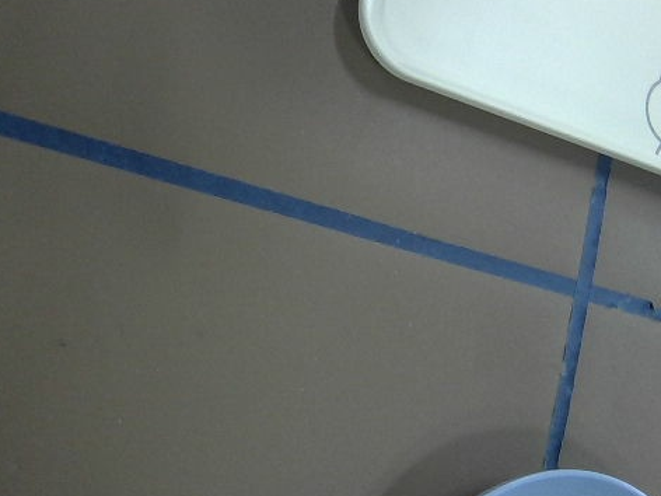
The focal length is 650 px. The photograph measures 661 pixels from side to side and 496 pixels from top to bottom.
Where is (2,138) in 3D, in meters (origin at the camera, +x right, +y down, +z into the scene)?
(-0.135, -0.045, 0.269)

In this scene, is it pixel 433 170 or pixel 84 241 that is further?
pixel 433 170

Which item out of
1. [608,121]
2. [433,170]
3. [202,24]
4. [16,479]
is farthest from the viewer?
[608,121]

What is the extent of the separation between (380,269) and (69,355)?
146 millimetres

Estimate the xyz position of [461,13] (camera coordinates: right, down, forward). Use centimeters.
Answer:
(6.7, -12.1, 33.8)

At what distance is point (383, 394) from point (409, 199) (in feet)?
0.319

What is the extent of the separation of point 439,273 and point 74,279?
172 millimetres

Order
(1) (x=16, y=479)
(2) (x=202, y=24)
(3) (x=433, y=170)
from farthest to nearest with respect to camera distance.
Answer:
(3) (x=433, y=170)
(2) (x=202, y=24)
(1) (x=16, y=479)

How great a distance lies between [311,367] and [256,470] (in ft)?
0.172

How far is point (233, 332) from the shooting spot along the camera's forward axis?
0.295 metres

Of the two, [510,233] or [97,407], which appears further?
[510,233]

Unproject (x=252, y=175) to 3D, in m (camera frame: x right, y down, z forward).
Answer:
(-0.036, -0.033, 0.301)

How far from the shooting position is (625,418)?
1.192ft

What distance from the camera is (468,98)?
1.080 ft

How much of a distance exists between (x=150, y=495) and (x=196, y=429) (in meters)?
0.034

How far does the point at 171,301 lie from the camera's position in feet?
0.941

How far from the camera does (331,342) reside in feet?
1.017

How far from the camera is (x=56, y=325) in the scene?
272mm

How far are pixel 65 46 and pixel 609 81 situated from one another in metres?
0.283

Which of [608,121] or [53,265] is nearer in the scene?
[53,265]

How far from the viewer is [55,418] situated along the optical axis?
0.270 metres

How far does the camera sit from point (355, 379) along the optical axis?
1.028 ft

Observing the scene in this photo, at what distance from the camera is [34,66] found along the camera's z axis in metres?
0.274
